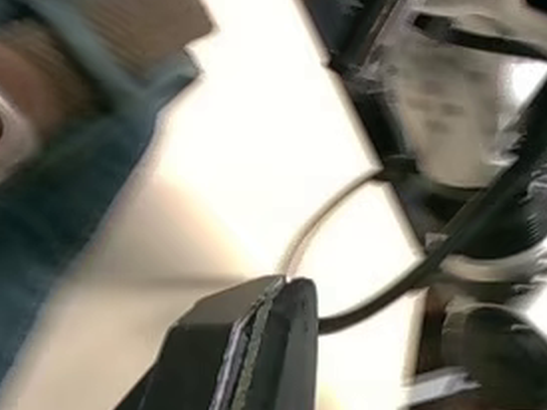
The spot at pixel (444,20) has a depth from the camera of 0.222 m.
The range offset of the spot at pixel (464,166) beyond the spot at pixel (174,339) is 0.189 m.
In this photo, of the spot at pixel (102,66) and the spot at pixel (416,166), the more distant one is the spot at pixel (416,166).
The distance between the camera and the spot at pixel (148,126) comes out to 0.317 m.
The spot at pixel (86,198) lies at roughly 0.293 m from the camera.
